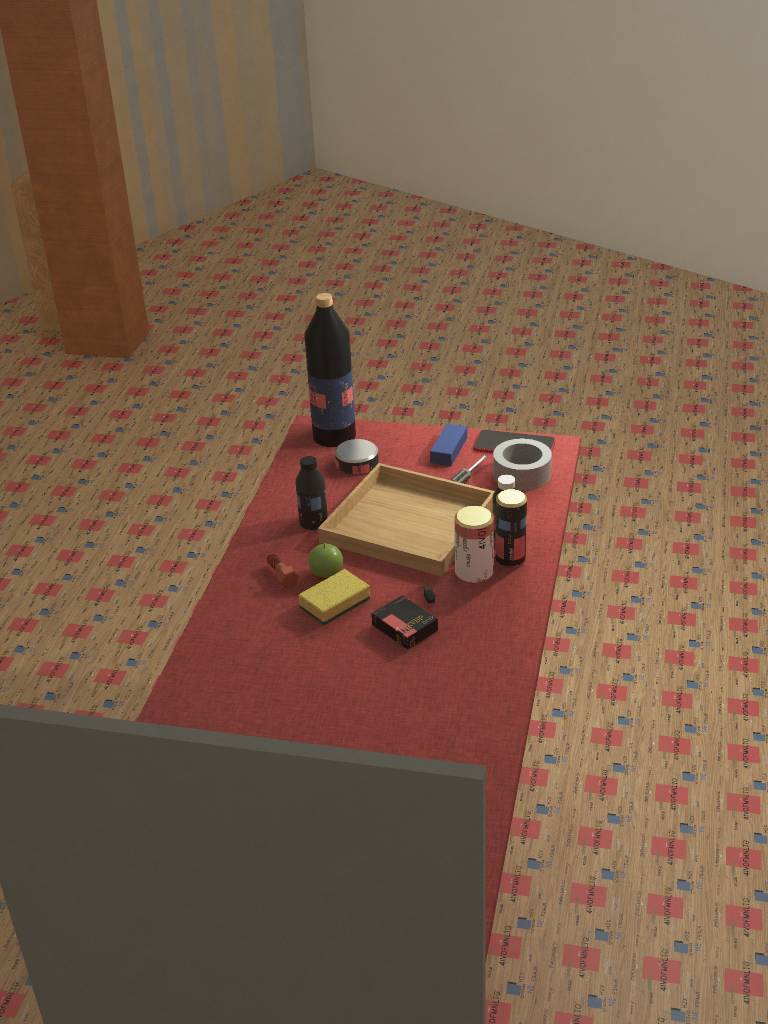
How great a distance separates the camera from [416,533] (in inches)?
95.12

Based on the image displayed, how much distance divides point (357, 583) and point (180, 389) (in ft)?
7.833

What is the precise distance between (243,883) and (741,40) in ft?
12.644

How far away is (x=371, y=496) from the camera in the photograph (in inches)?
99.24

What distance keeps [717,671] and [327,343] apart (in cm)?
134.6

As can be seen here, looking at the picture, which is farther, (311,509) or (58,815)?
(311,509)

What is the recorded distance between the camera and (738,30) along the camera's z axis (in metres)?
4.519

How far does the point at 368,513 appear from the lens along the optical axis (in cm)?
247.5

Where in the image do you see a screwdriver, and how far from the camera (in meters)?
[466, 473], 2.540 meters

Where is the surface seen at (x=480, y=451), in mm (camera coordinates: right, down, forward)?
(191, -120, 2638)

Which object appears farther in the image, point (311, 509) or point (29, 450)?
point (29, 450)

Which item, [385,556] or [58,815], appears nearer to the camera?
[58,815]

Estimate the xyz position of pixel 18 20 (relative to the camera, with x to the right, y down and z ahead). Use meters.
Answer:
(-1.118, -1.503, 4.070)

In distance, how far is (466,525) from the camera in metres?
2.227

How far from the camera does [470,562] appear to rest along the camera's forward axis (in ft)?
7.428

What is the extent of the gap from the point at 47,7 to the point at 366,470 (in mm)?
2267

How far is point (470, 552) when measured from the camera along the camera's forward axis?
2.252 metres

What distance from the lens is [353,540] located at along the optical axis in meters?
2.367
